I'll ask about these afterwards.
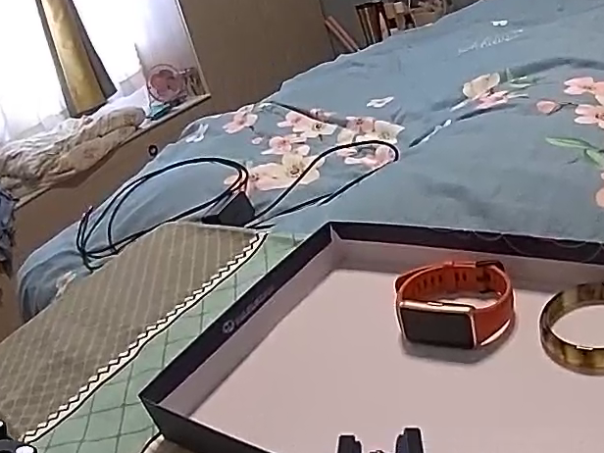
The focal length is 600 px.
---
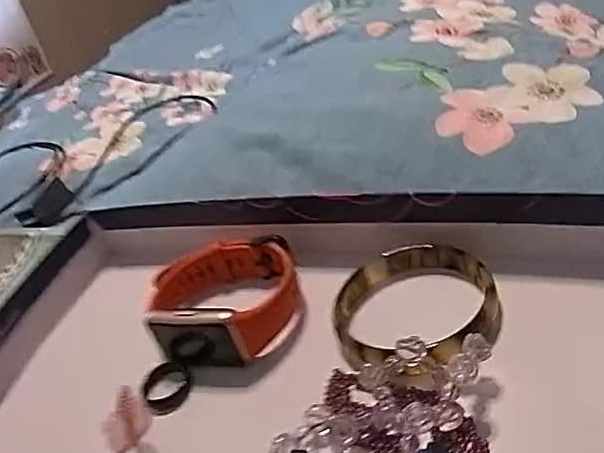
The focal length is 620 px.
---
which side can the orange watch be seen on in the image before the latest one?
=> Right.
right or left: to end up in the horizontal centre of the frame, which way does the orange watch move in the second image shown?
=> Right.
